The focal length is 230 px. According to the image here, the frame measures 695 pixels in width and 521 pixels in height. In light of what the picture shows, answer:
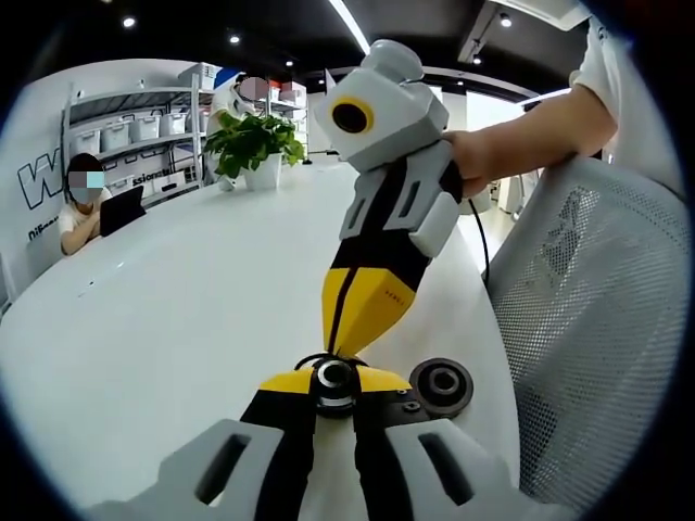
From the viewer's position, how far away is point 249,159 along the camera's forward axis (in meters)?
0.666

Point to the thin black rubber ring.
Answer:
[306, 360]

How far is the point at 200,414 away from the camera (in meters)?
0.105

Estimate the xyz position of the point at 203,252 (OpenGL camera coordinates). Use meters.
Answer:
(-0.221, 0.017, -0.317)

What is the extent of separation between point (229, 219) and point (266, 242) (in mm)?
195

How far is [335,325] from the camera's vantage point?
0.119 m

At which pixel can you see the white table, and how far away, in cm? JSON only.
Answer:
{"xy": [185, 315], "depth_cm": 18.9}

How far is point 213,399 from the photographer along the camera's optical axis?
116 mm

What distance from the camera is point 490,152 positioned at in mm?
152

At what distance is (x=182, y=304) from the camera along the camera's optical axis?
0.670ft

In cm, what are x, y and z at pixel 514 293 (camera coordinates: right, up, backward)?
(17.9, -3.2, -19.0)

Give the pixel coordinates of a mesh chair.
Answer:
(592, 325)

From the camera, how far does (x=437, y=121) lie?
0.367 feet

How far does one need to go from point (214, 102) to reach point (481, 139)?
1.616m

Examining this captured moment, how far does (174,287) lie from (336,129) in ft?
0.848

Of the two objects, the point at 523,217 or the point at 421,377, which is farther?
the point at 523,217

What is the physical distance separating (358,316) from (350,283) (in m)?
0.024

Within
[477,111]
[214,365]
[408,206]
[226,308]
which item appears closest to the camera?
[408,206]

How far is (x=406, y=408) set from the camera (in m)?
0.068
